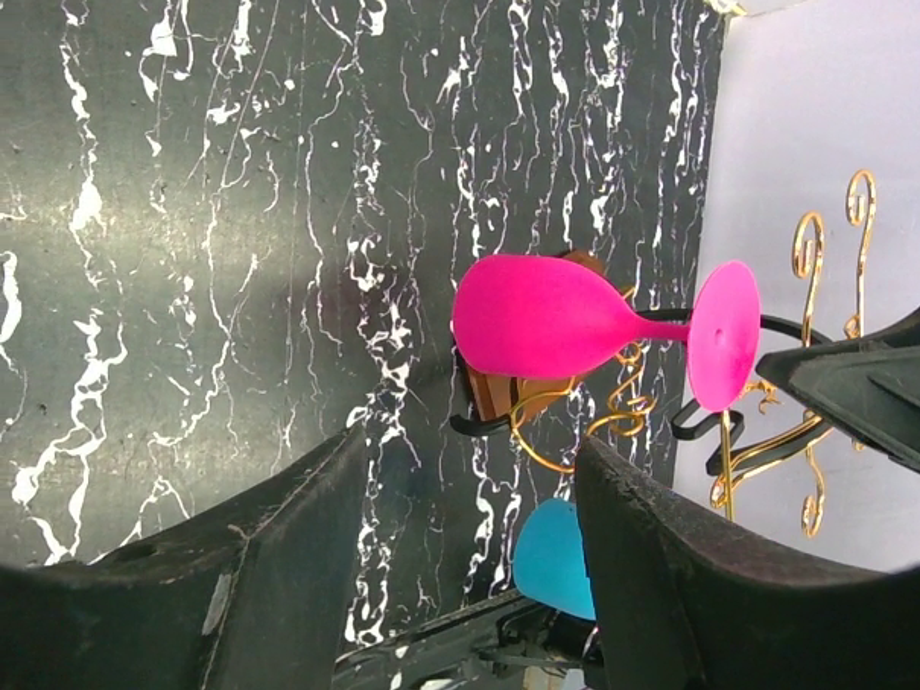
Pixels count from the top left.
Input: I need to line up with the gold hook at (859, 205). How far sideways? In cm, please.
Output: 29.3 cm to the right
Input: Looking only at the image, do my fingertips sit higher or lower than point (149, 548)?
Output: higher
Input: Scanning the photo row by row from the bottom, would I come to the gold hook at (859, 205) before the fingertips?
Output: no
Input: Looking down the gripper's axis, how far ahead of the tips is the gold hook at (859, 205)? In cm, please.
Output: 30.6 cm
